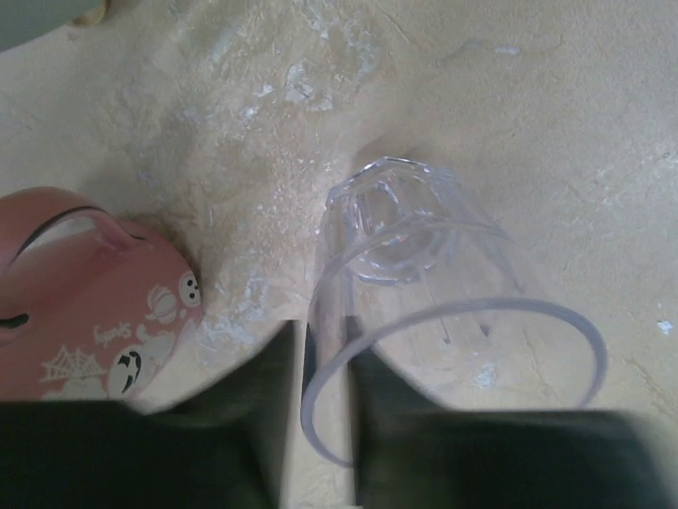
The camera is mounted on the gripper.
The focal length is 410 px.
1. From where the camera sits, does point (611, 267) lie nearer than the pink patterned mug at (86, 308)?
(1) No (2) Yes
1
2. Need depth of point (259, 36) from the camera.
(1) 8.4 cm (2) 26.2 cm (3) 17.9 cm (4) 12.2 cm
3
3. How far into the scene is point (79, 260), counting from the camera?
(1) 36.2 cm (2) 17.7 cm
2
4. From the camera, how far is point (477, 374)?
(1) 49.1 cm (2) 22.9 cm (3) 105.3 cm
2
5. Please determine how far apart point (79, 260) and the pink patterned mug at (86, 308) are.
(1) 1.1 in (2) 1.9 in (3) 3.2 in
1
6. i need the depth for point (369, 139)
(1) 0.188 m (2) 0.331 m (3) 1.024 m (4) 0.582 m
1
